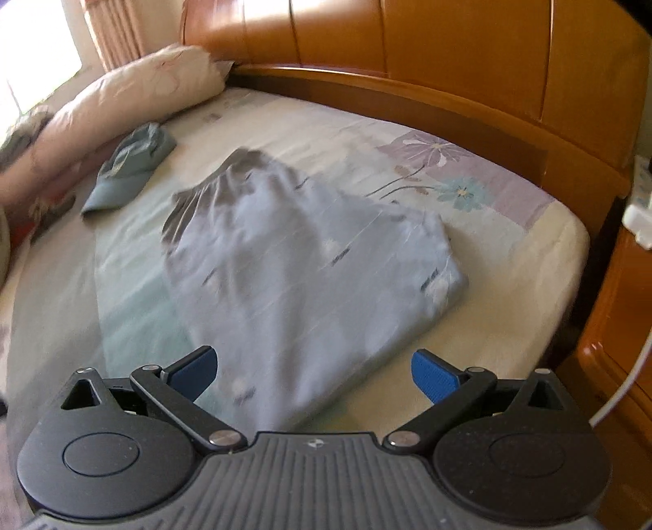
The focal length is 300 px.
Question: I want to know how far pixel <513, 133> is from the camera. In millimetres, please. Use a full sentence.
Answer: Looking through the camera, pixel <513, 133> is about 269 mm away.

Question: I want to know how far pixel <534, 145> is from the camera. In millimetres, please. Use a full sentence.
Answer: Looking through the camera, pixel <534, 145> is about 261 mm away.

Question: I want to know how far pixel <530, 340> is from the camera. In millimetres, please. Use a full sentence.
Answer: Looking through the camera, pixel <530, 340> is about 187 mm away.

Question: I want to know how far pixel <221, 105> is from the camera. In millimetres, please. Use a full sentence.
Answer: Looking through the camera, pixel <221, 105> is about 681 mm away.

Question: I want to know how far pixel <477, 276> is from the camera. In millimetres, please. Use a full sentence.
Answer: Looking through the camera, pixel <477, 276> is about 226 mm away.

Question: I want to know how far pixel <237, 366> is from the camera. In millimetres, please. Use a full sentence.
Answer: Looking through the camera, pixel <237, 366> is about 206 mm away.

